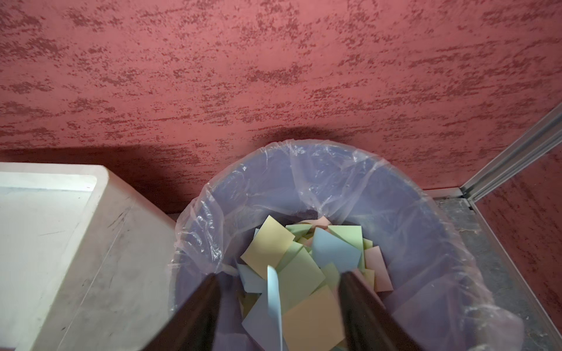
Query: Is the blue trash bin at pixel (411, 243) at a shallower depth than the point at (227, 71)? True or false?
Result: True.
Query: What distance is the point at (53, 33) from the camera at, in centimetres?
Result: About 21.3 centimetres.
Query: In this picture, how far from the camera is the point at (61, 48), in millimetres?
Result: About 224 millimetres.
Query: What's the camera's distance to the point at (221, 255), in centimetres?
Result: About 22.3 centimetres.
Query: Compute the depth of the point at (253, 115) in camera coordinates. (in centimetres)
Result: About 30.2 centimetres.
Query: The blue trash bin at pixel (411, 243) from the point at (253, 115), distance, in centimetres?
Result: About 25.2 centimetres.
